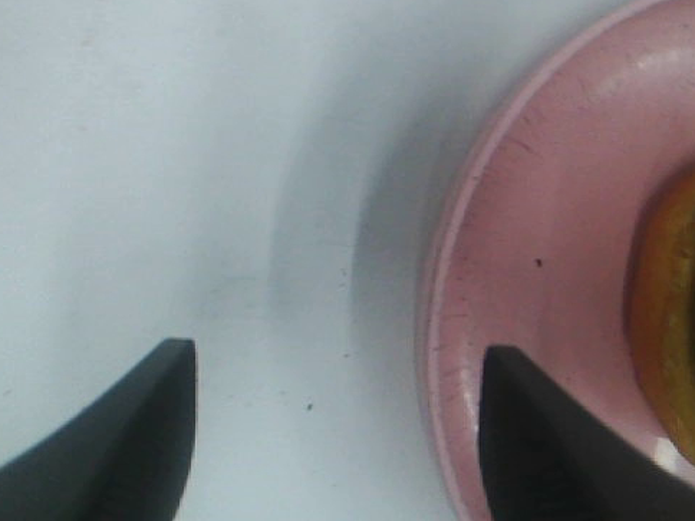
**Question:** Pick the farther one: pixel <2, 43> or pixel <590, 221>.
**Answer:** pixel <590, 221>

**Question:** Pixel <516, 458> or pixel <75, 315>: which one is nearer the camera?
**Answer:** pixel <516, 458>

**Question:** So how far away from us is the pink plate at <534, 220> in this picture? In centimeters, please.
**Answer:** 20.0

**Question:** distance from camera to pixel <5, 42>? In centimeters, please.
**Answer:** 16.3

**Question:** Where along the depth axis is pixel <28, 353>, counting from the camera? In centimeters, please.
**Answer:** 17.6

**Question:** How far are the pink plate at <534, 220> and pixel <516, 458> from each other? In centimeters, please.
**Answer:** 10.5

